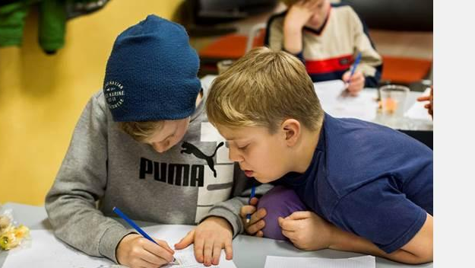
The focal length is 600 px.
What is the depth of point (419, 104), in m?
2.152
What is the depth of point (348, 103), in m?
2.289
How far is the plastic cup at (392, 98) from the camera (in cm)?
215.8
